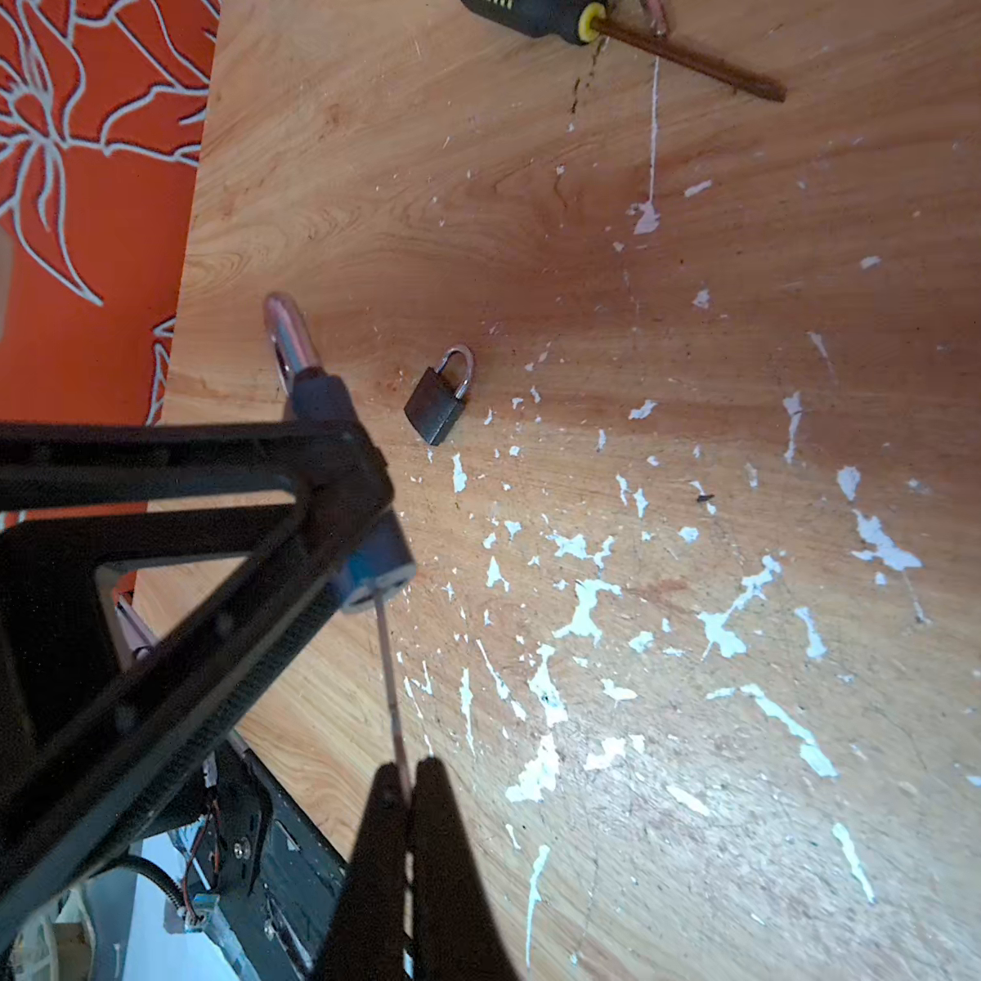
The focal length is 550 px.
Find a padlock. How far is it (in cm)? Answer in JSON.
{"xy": [437, 403], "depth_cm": 29.7}
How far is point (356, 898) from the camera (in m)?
0.065
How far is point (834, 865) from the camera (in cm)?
16.9
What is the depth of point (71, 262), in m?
0.616
